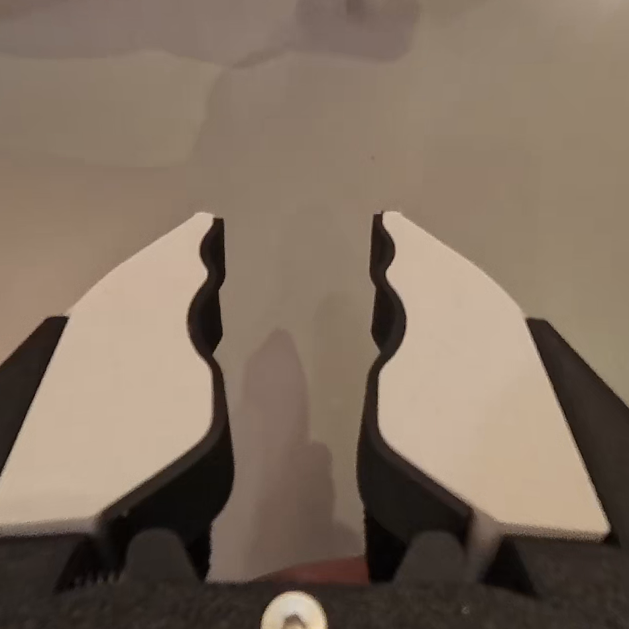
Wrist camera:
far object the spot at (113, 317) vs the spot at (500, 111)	The spot at (500, 111)
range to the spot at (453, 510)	6.8cm
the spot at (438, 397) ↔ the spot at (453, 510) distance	1.7cm
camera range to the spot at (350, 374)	20.5cm
